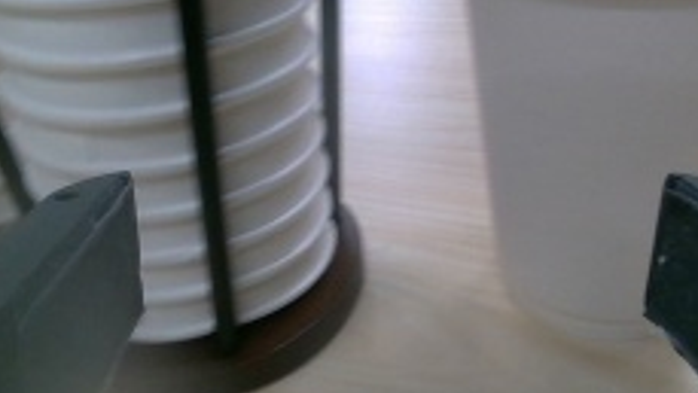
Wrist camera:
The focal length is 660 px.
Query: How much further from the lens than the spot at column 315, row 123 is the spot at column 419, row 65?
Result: The gap is 188 mm.
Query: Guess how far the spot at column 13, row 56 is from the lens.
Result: It's roughly 147 mm from the lens.
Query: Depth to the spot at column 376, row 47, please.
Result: Roughly 408 mm from the viewpoint.
